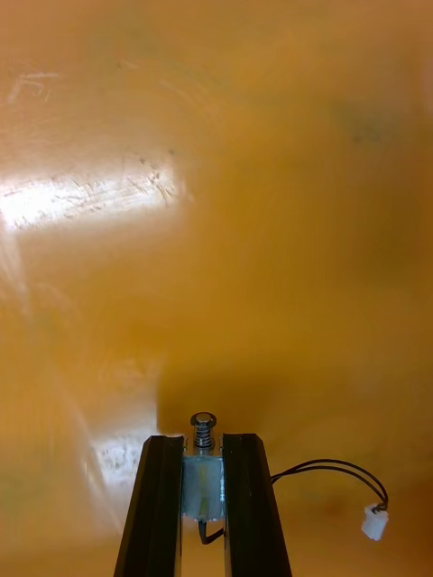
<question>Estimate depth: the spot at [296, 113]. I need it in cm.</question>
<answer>Its depth is about 8.8 cm.</answer>
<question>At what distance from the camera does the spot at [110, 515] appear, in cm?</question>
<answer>Depth: 12.2 cm.</answer>
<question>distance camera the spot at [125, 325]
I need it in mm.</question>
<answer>I'd say 102 mm.</answer>
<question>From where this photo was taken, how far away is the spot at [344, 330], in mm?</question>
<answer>About 103 mm from the camera.</answer>
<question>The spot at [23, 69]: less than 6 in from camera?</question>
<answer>yes</answer>
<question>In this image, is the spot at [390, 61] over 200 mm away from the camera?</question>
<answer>no</answer>
